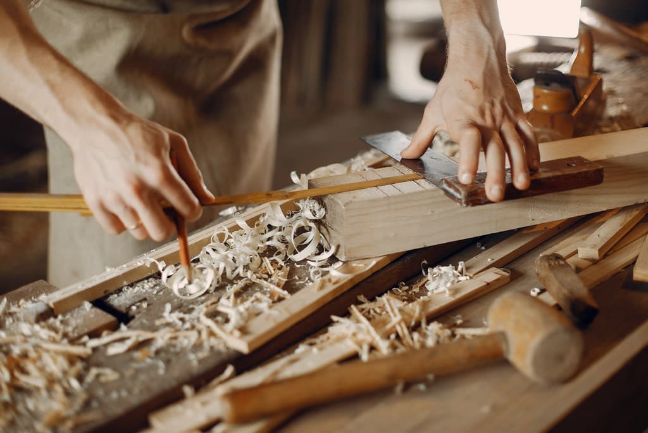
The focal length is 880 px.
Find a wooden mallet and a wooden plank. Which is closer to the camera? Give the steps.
Wooden mallet: pixel (509, 340), depth ≈ 81.6 cm
Wooden plank: pixel (160, 254), depth ≈ 99.8 cm
Comparison: 81.6 < 99.8
Answer: wooden mallet
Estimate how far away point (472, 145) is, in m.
0.96
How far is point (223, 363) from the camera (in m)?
0.84
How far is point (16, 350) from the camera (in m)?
0.85
